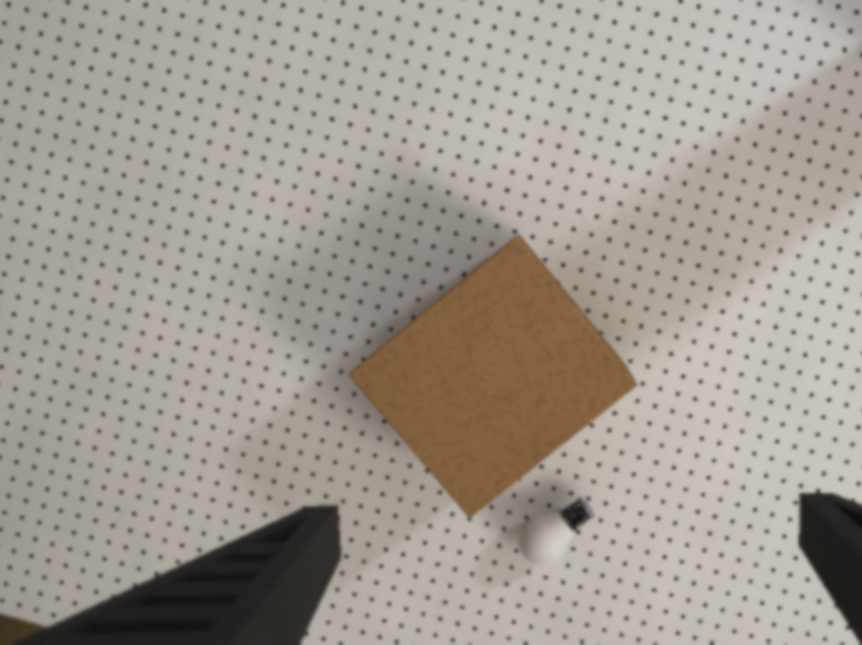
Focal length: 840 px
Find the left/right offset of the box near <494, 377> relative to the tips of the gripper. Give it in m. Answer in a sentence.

Compared with the fingertips, the box near <494, 377> sits off to the side by 0.024 meters to the left.

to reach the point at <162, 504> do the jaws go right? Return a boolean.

false

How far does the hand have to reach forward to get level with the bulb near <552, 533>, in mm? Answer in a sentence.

Along where the gripper points, the separation between its tips and the bulb near <552, 533> is 243 millimeters.

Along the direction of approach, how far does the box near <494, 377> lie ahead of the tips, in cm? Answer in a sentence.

For the fingertips to be even with the box near <494, 377>, the arm must advance 21.6 centimeters.

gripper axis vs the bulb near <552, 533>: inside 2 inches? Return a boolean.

false

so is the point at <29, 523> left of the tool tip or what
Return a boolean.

true

